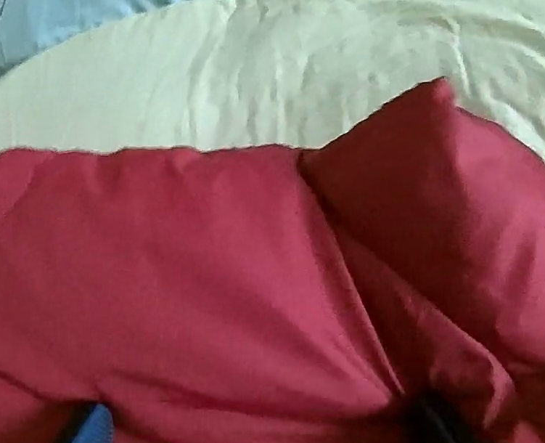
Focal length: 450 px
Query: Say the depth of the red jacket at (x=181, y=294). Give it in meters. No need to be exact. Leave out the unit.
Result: 0.11
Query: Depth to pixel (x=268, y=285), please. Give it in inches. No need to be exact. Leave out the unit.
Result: 4
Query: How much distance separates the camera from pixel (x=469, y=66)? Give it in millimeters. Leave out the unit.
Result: 249
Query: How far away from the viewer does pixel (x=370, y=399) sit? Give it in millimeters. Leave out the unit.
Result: 102
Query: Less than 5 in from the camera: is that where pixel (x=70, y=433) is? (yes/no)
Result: Yes
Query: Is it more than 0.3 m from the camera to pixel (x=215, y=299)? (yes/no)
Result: No
